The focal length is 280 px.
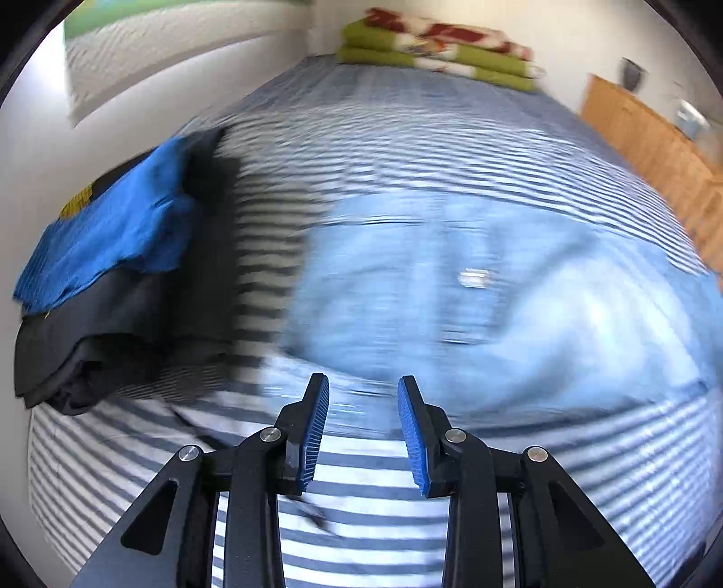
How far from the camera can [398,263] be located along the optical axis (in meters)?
0.209

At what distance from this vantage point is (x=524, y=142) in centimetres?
41.1

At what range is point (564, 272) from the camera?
0.717 ft

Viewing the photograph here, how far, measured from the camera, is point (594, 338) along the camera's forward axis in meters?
0.182

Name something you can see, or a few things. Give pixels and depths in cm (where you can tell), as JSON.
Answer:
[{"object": "striped bed", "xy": [407, 136], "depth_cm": 38.4}, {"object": "large light blue garment", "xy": [475, 294], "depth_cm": 19.6}, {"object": "wooden cabinet", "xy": [655, 149]}]

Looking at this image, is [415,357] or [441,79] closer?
[415,357]

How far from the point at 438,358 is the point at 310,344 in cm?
8.8

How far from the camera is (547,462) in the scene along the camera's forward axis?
0.057 metres

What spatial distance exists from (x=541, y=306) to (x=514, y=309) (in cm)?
3.1

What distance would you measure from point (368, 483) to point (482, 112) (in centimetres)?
72.6

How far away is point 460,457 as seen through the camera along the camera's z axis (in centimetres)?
6.5

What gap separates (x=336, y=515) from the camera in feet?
0.422

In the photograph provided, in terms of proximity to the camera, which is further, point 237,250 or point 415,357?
point 237,250

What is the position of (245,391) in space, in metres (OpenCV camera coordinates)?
(-0.084, 0.059, 0.181)

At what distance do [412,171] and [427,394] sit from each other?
0.276m

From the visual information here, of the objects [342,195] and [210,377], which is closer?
[210,377]

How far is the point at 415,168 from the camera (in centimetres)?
32.7

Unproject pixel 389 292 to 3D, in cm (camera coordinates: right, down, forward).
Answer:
(1.9, -1.1, 20.0)
